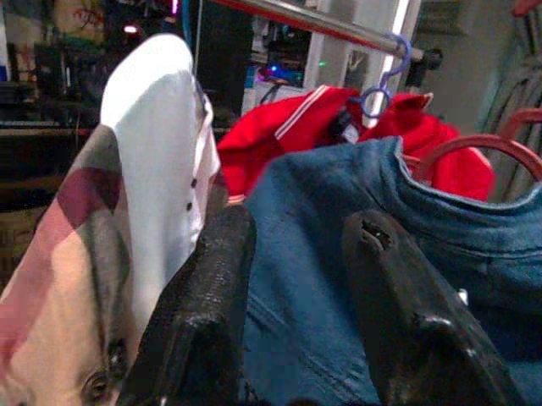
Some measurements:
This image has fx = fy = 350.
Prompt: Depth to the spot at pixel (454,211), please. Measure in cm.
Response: 16.6 cm.

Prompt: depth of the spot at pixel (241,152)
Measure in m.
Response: 0.543 m.

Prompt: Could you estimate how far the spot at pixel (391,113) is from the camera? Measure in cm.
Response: 45.7 cm.

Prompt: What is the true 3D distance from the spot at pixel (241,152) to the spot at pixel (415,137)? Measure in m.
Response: 0.254 m.

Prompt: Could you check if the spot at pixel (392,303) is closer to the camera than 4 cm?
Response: Nope.

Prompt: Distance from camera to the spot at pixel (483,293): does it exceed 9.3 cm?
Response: Yep.

